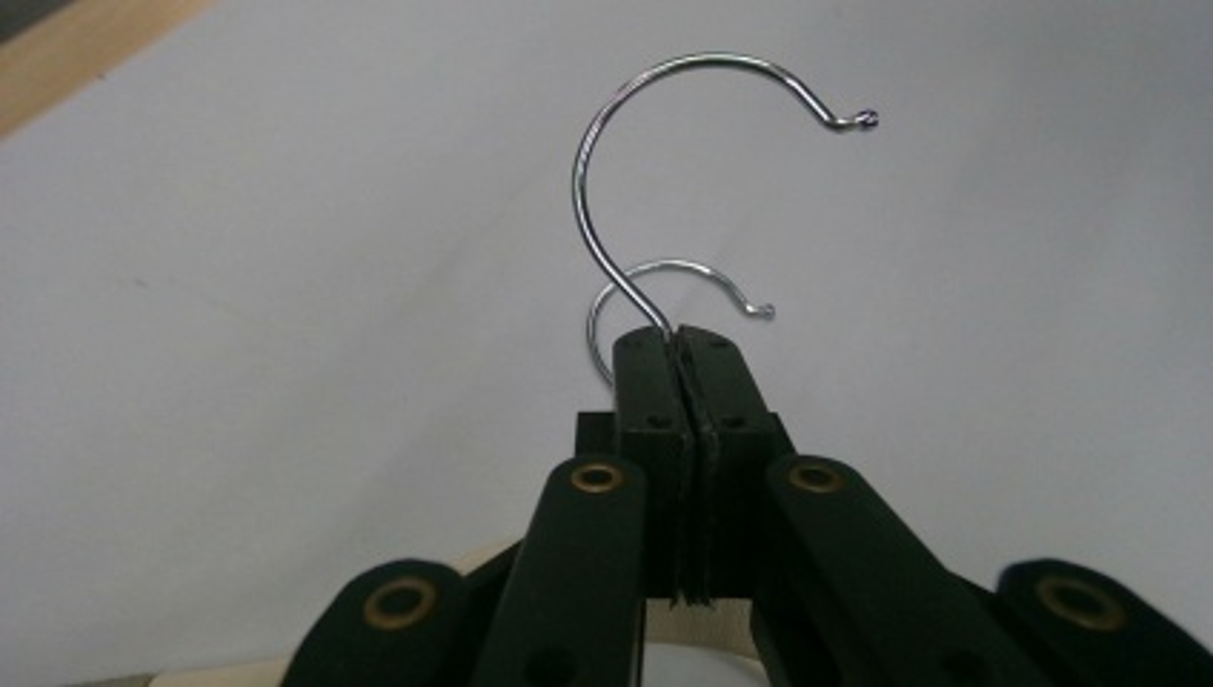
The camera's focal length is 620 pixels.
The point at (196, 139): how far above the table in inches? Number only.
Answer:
0.0
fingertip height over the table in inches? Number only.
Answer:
2.1
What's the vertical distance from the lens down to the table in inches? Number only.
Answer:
6.2
